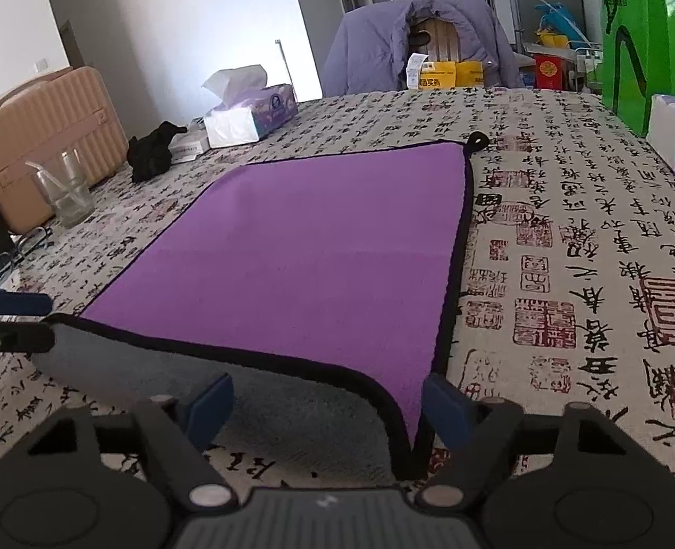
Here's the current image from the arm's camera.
[INFO] the pink suitcase near (45, 131) distance to camera: 53 cm.
[INFO] the surface at (540, 203) camera depth: 28 cm.
[INFO] the surface at (356, 166) camera depth: 40 cm.
[INFO] distance between the surface at (356, 166) and the pink suitcase near (45, 131): 58 cm.
[INFO] further back: the surface at (498, 159) or the surface at (659, 374): The surface at (498, 159).
[INFO] 3D dist the surface at (540, 203) to the surface at (498, 159): 10 cm.
